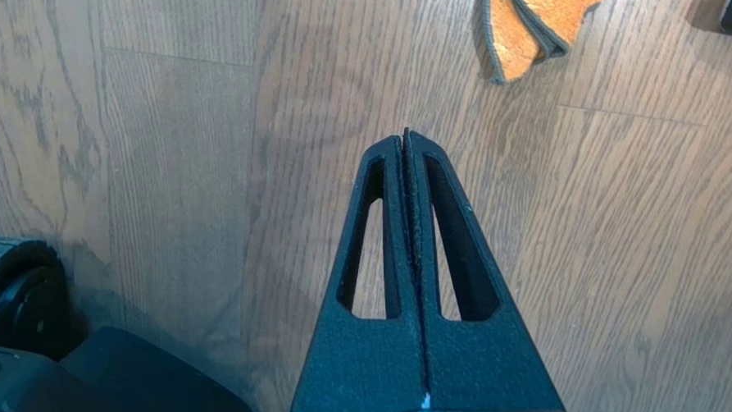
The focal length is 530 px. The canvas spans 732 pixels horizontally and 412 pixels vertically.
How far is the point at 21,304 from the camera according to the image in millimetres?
431

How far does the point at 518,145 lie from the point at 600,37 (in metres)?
0.105

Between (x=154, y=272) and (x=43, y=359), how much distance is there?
164 mm

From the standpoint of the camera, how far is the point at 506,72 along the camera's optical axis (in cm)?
38.6

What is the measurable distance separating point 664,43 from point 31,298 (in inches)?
21.85

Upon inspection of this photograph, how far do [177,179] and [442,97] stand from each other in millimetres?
242

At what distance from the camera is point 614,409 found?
560mm

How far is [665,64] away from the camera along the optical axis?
0.412 m

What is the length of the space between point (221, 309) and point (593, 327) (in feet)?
1.186

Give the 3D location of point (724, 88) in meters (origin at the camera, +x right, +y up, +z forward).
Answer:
(0.286, 0.095, 0.418)

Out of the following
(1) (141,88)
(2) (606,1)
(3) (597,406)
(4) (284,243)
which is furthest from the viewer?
(3) (597,406)

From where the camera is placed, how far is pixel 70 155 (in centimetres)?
46.3

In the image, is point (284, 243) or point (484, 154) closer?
point (484, 154)

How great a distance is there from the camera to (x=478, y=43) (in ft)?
1.340

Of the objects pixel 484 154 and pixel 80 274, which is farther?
pixel 80 274

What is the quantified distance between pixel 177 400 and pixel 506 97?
0.377 m

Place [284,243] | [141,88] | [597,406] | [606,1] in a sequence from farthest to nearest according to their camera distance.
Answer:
[597,406]
[284,243]
[141,88]
[606,1]

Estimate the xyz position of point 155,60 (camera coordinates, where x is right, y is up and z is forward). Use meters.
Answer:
(-0.174, 0.120, 0.424)

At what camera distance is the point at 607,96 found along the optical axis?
424 mm

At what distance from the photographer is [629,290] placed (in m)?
0.500

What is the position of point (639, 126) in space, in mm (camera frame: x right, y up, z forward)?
(225, 66, 434)

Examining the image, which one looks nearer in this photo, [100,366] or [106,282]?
[100,366]

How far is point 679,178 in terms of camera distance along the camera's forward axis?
0.452 meters
